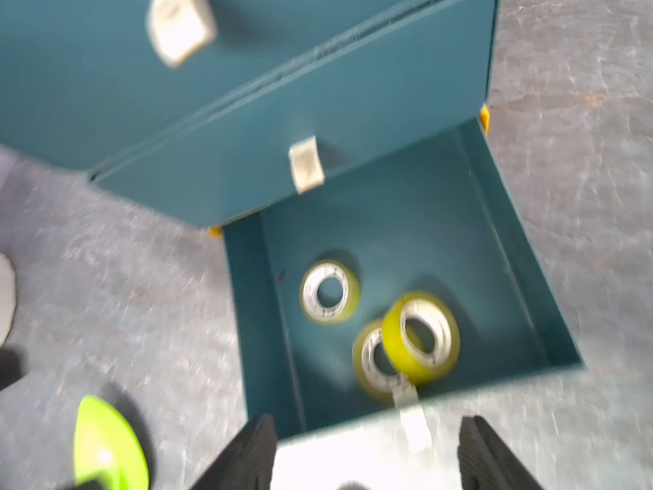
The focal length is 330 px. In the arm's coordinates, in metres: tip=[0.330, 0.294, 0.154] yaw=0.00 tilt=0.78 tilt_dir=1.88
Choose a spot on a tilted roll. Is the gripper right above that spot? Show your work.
Tilted roll: pixel (395, 344)
Going straight down, the gripper lands at: (418, 391)
Gap right in the picture ~ -0.011 m
Gap up in the picture ~ 0.027 m
Picture right, in the arm's axes = (cos(yaw), sin(yaw)) = (cos(0.00), sin(0.00)) = (1.000, 0.000)
Picture up, in the arm's axes = (-sin(yaw), cos(yaw)) = (0.000, 1.000)
Move = gap right * picture right + gap up * picture up = -0.011 * (1.000, 0.000) + 0.027 * (0.000, 1.000) = (-0.011, 0.027) m
New position = tip + move = (0.330, 0.294) + (-0.011, 0.027) = (0.319, 0.321) m
Distance to move = sqrt((-0.011)**2 + 0.027**2) = 0.029 m
Lined up (within 0.02 m)? 0.029 >= 0.02, so no
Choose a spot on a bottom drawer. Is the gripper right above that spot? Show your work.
Bottom drawer: pixel (448, 222)
Going straight down, the gripper lands at: (418, 391)
Gap right in the picture ~ 0.024 m
Gap up in the picture ~ 0.110 m
Picture right, in the arm's axes = (cos(yaw), sin(yaw)) = (cos(0.00), sin(0.00)) = (1.000, 0.000)
Picture up, in the arm's axes = (-sin(yaw), cos(yaw)) = (0.000, 1.000)
Move = gap right * picture right + gap up * picture up = 0.024 * (1.000, 0.000) + 0.110 * (0.000, 1.000) = (0.024, 0.110) m
New position = tip + move = (0.330, 0.294) + (0.024, 0.110) = (0.354, 0.404) m
Distance to move = sqrt(0.024**2 + 0.110**2) = 0.113 m
Lined up (within 0.02 m)? 0.113 >= 0.02, so no
